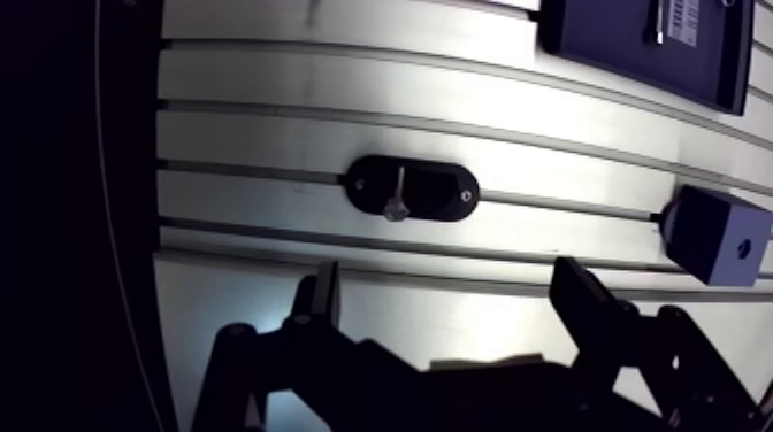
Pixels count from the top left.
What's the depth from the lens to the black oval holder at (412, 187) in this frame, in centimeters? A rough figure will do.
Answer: Around 33 centimeters
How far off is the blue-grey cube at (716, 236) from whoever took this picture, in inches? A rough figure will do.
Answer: Around 11 inches
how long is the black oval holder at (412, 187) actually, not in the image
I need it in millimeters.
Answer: Around 112 millimeters
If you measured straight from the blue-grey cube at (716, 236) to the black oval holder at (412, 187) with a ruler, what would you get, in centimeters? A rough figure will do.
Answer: Around 27 centimeters
